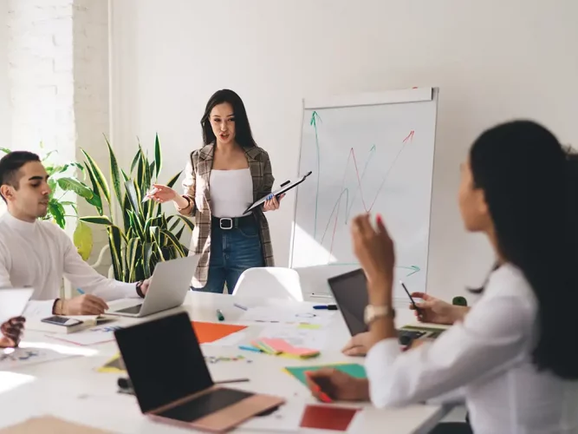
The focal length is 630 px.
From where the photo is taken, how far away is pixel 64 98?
444cm

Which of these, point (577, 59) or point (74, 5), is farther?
point (74, 5)

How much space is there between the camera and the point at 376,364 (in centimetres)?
127

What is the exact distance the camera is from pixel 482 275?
11.5 feet

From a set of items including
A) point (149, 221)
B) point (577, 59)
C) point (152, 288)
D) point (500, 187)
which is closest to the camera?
point (500, 187)

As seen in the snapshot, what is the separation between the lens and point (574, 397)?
1254 millimetres

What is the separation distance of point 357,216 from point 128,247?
3056mm

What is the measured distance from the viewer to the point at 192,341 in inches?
59.4

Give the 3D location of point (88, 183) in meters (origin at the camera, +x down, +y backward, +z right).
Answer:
(-0.24, -4.52, -1.44)

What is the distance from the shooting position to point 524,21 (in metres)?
3.34

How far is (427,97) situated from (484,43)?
1.45 ft

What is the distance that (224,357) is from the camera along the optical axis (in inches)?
70.2

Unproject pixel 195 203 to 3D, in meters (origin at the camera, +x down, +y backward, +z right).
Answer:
(-0.08, -3.54, -0.53)

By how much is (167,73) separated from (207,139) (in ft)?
3.97

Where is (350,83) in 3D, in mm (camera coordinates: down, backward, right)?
(-811, -3818, 375)

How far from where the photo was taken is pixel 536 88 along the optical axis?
3325mm

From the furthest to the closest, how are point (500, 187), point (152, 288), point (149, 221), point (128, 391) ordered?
point (149, 221) > point (152, 288) > point (128, 391) > point (500, 187)

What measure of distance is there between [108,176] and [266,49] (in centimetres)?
156

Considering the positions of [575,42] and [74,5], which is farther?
[74,5]

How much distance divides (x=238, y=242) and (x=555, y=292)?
7.77 feet

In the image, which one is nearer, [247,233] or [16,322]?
[16,322]

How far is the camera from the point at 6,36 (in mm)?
4615

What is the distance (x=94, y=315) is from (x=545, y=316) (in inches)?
63.7
